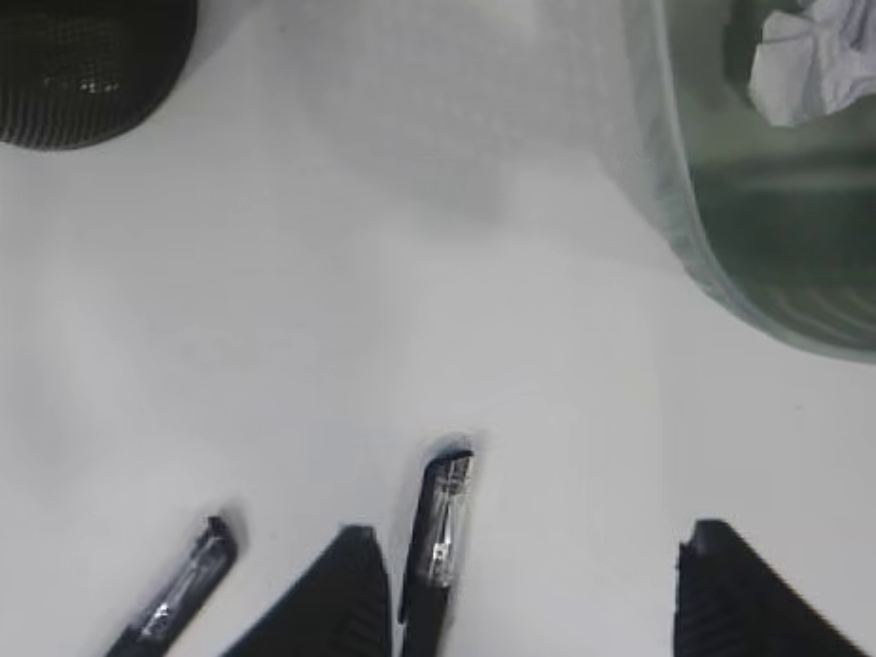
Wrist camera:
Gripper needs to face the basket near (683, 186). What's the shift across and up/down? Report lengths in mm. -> right 29 mm, up 34 mm
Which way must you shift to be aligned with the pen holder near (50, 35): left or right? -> left
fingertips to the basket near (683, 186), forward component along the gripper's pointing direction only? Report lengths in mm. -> approximately 58 mm
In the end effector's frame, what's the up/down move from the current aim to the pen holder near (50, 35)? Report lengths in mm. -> up 55 mm
